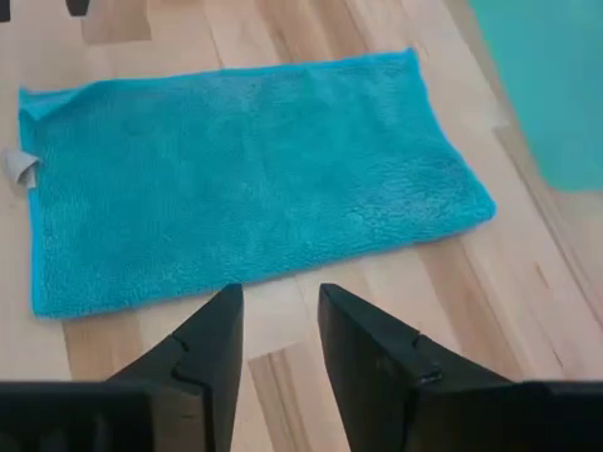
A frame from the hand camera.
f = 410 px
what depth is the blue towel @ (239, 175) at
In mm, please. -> 256 mm
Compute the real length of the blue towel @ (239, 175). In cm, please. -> 28.7 cm
